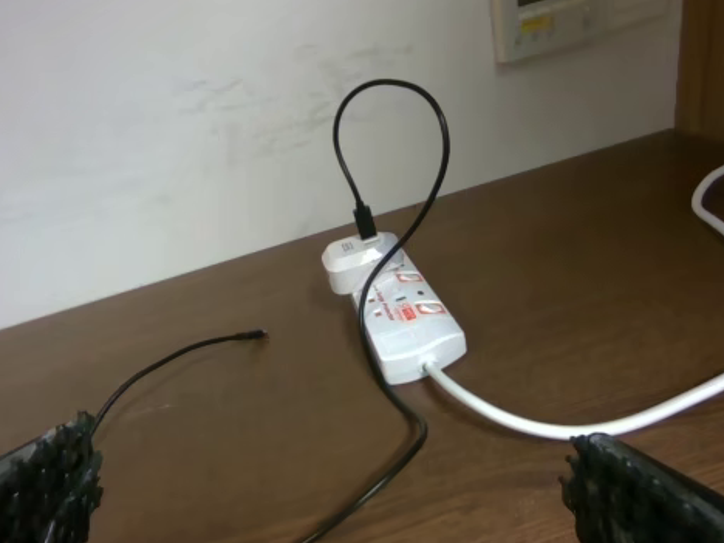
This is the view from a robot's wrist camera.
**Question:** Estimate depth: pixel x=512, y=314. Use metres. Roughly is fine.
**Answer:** About 0.41 metres from the camera.

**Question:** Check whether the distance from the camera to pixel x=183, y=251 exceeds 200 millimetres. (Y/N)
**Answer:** Y

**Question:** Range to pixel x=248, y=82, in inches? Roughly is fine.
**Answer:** I'd estimate 21 inches.

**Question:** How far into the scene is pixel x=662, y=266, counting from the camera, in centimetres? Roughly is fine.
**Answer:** Its depth is about 42 centimetres.

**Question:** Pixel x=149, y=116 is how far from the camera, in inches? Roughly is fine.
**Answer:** It's about 21 inches away.

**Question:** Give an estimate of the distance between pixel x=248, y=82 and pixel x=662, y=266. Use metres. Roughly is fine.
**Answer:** Approximately 0.44 metres.

